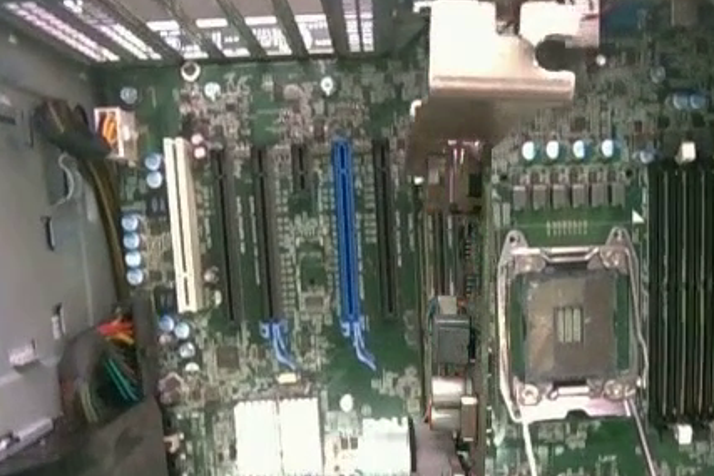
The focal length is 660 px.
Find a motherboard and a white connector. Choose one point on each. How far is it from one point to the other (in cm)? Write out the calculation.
Motherboard: pixel (280, 243), depth ≈ 34.2 cm
White connector: pixel (174, 149), depth ≈ 32.4 cm
Offset across the image ≈ 6.6 cm
Depth offset = 34.2 - 32.4 = 1.8 cm
Straight-line distance = √(offset across the image² + depth offset²) = √(6.6² + 1.8²) = 6.8 cm
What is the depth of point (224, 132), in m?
0.335
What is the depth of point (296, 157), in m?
0.330
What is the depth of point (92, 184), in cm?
32.2
